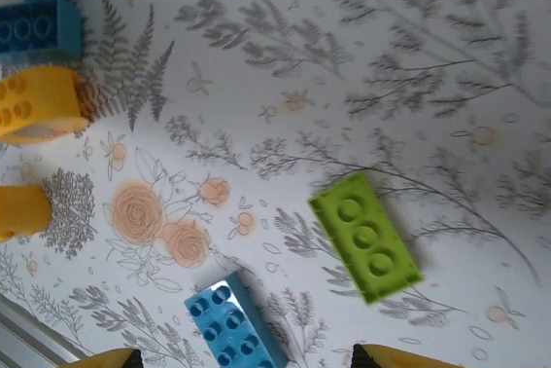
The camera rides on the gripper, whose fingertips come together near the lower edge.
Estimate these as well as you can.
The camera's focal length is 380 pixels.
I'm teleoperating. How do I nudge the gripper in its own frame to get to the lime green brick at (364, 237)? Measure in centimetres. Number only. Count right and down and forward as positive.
(6.3, 2.0, 10.5)
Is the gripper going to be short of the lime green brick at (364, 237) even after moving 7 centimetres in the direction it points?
Yep
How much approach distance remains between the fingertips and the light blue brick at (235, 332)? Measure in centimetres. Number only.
9.9
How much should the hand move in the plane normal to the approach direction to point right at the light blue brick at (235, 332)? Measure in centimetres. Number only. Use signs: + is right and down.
(-0.5, 7.8)
